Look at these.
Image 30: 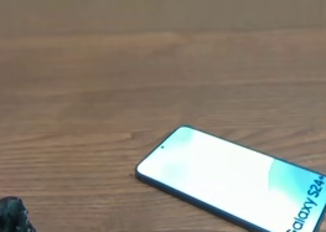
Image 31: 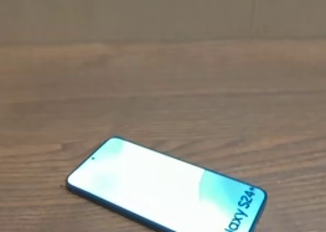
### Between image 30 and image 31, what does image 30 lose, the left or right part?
right

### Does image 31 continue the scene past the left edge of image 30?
no

